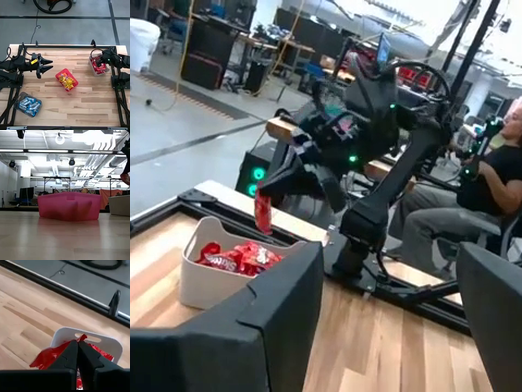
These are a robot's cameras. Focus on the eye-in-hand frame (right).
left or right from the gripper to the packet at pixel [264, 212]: left
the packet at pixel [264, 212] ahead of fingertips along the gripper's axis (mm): 371
